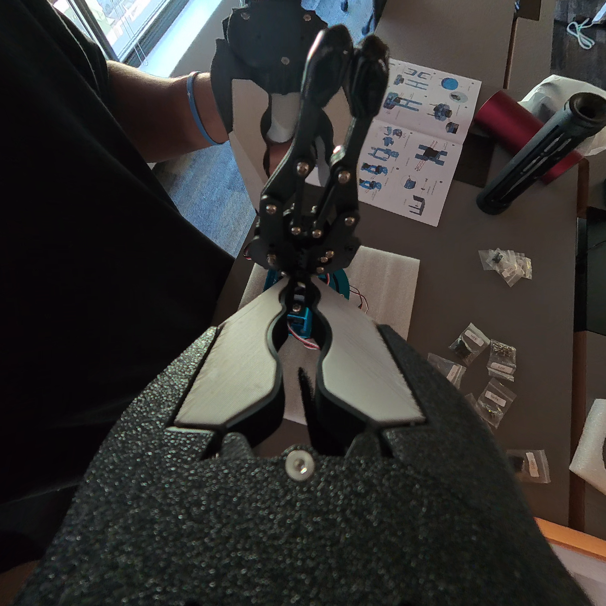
### Distance of pixel 305,465 relative to the robot arm kit at 305,210, in centimeters? No need to be exact. Don't use digits.
Ten centimetres.

### Distance of pixel 99,430 relative to pixel 352,17, in centimeters? No need to be exact. Don't use digits.
Three hundred fifty-two centimetres.

### Distance of pixel 85,334 relative to pixel 72,447, in centimeters? No need to be exact. Don't use digits.
Twelve centimetres.

### Distance of pixel 561,53 relative to pixel 480,99, in centimeters? No need to be exact. Don't use digits.
Two hundred ninety centimetres.

### Tell me the distance from the viewpoint to the robot arm kit at 305,210. (in centimeters) No need to be exact. Don't use digits.
Twelve centimetres.

### Quick one: depth of pixel 305,465, in centimeters? No need to be exact. Don't use digits.
Five centimetres.

### the depth at pixel 480,99, in centimeters? No need to be exact. Don't use digits.
Fifty-seven centimetres.

